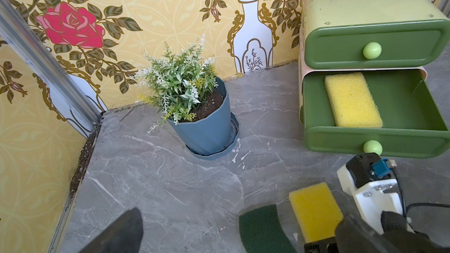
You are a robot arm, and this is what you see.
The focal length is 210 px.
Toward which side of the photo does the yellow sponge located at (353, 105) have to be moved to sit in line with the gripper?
left

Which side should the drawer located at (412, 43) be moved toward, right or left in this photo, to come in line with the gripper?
left

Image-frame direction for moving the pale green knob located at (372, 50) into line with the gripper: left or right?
left

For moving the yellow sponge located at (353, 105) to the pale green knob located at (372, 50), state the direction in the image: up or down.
up

